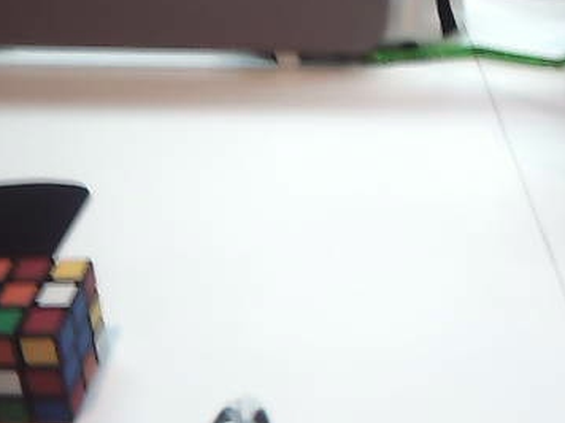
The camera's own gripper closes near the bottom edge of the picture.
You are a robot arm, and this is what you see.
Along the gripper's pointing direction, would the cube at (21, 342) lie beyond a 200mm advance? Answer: no
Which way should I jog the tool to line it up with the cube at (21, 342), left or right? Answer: left
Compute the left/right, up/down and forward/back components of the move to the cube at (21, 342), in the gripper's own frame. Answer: left by 124mm, then down by 170mm, then forward by 162mm
